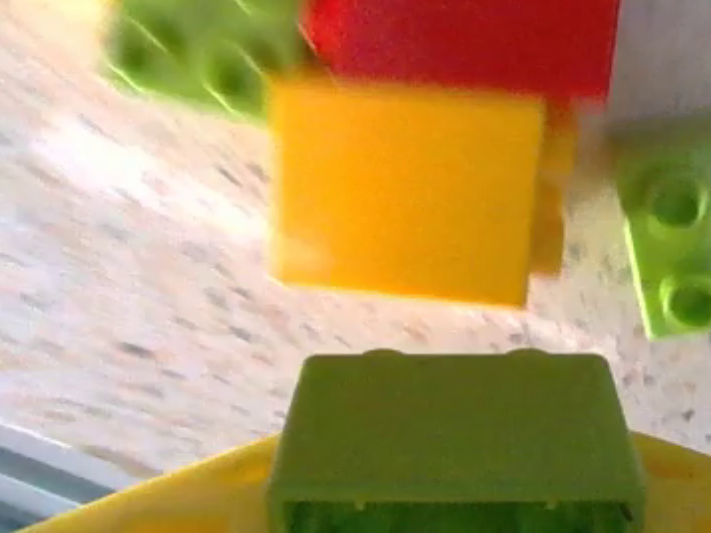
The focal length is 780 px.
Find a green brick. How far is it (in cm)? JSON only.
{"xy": [457, 498], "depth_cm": 6.7}
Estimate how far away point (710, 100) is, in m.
0.133
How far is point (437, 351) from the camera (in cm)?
15.2
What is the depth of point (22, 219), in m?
0.156
